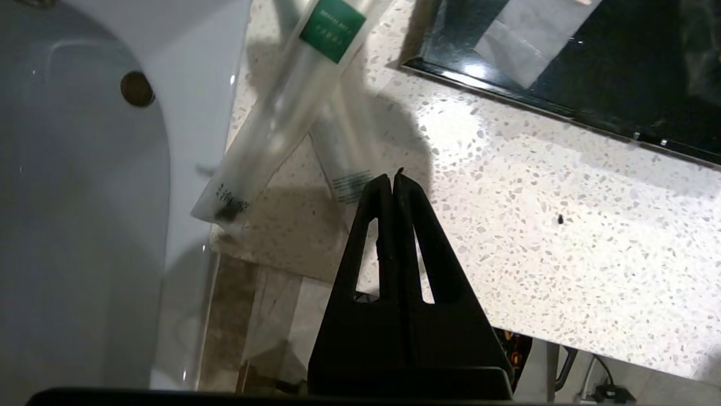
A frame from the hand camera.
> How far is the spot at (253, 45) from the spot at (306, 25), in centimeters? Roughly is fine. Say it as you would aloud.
four centimetres
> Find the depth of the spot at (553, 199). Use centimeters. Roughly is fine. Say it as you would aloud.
twenty-four centimetres
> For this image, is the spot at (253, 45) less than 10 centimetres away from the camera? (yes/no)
no
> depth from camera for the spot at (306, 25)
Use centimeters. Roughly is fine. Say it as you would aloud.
twenty-one centimetres
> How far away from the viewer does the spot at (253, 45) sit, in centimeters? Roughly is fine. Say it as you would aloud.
twenty-three centimetres
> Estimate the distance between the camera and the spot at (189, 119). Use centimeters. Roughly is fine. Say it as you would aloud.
forty-nine centimetres
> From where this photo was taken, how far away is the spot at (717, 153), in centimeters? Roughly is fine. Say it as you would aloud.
twenty-two centimetres
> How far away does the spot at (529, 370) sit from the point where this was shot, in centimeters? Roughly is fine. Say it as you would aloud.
one hundred centimetres
